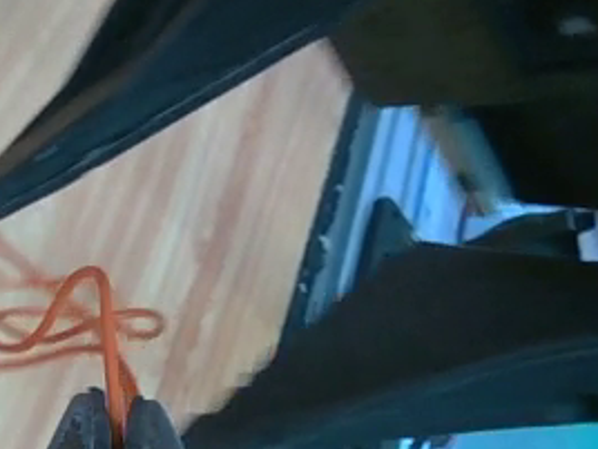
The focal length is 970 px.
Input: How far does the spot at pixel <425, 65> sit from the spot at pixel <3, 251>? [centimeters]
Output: Roughly 24.8 centimeters in a straight line.
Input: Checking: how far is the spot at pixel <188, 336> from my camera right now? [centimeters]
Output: About 47.6 centimeters.
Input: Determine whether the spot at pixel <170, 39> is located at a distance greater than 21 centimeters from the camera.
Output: No.
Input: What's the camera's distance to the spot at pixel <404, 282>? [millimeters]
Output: About 212 millimeters.
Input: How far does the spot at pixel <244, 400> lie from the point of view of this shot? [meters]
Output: Close to 0.203 meters.
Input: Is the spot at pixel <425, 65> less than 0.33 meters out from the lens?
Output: Yes.
